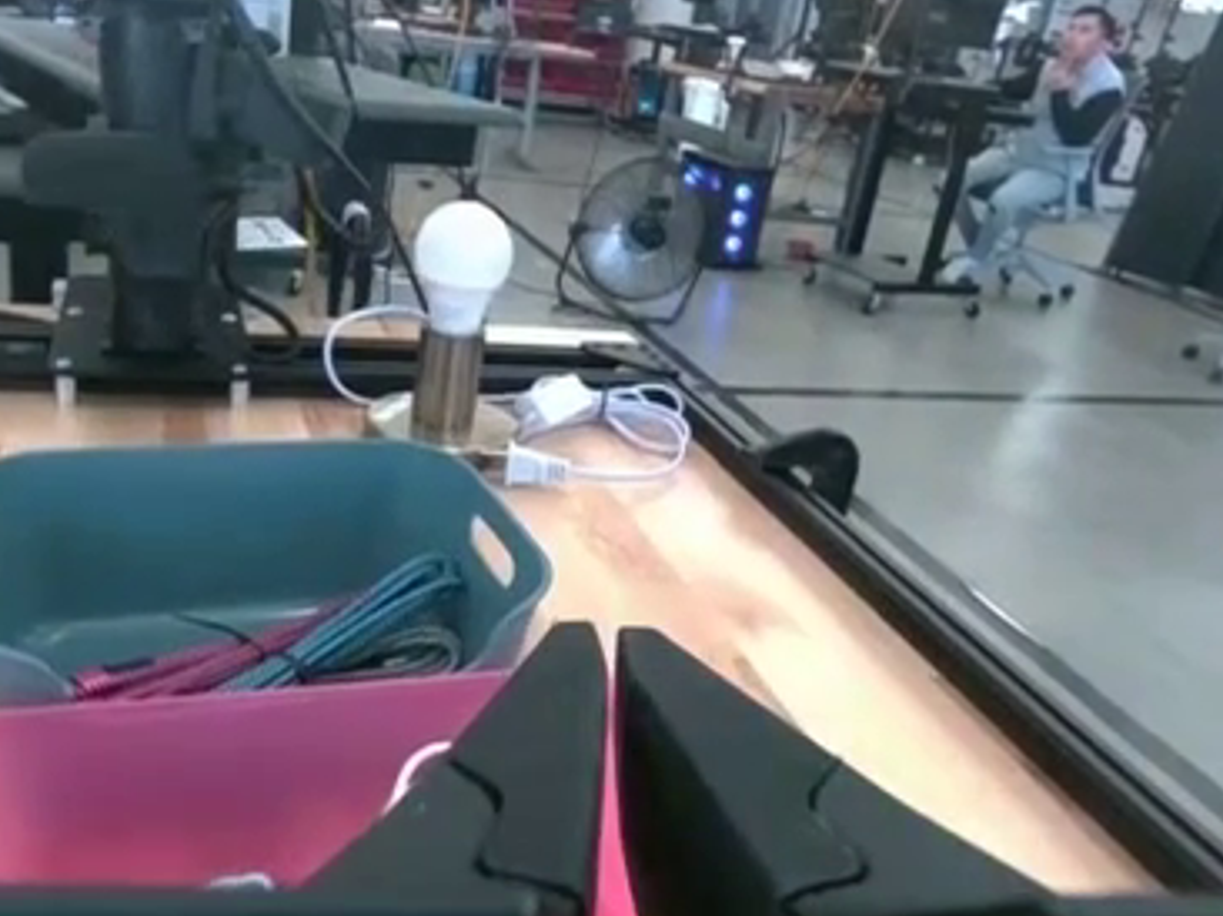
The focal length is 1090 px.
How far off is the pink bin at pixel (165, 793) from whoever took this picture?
about 32.7 cm
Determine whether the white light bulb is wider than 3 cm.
yes
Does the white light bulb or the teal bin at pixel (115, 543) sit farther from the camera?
the white light bulb
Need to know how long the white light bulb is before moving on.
about 7.6 cm
